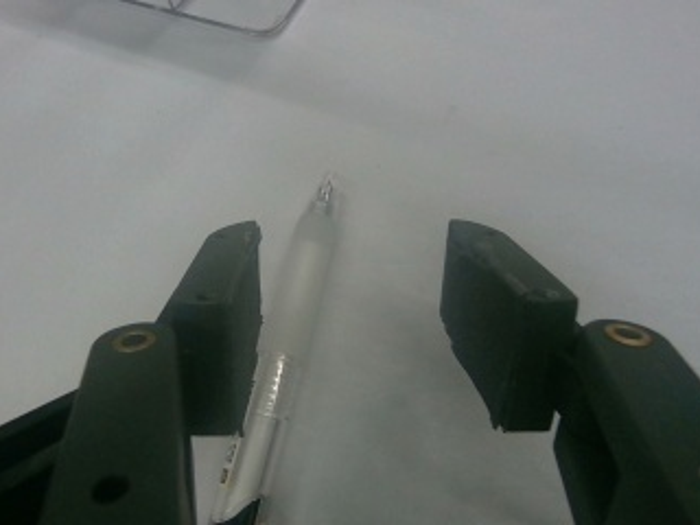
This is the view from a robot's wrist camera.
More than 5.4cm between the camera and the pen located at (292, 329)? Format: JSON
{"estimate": true}
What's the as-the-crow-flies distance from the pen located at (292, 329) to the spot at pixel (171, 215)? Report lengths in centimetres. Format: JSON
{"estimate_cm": 5.2}
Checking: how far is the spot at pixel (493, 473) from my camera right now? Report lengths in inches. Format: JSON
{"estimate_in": 4.3}
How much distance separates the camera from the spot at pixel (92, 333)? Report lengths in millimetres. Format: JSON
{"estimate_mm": 124}
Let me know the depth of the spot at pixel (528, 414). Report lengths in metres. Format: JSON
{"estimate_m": 0.080}
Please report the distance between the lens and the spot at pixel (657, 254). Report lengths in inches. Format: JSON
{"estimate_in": 5.1}
